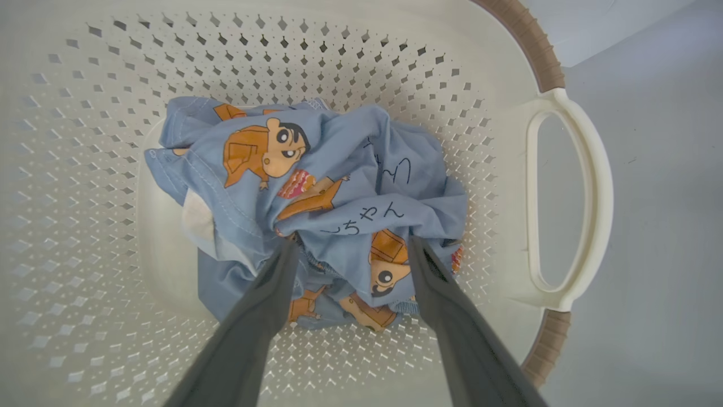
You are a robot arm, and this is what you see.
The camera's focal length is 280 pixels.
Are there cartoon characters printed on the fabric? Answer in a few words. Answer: Yes, there are.
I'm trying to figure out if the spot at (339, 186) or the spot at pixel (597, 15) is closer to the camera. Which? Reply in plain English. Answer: The spot at (339, 186) and the spot at pixel (597, 15) differ in depth, and the closer of them is the spot at (339, 186).
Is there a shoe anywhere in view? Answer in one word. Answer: No
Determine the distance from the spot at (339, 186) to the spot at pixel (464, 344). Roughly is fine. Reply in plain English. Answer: The segment joining the spot at (339, 186) and the spot at pixel (464, 344) has a length of 0.10 m.
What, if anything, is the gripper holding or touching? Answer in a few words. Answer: Nothing clearly held; its open fingers are over blue printed fabric
